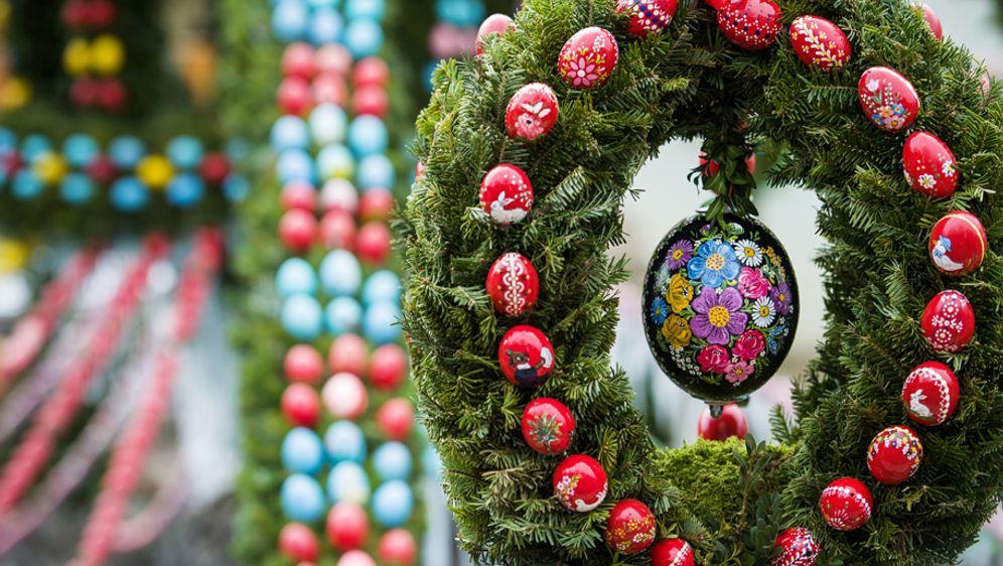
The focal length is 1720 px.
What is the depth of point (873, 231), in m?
1.361
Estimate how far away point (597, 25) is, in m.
1.363
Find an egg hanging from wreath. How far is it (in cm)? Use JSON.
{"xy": [720, 307], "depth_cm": 140.8}
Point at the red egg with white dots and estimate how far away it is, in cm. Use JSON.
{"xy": [929, 165], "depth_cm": 133.4}
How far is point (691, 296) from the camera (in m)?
1.416
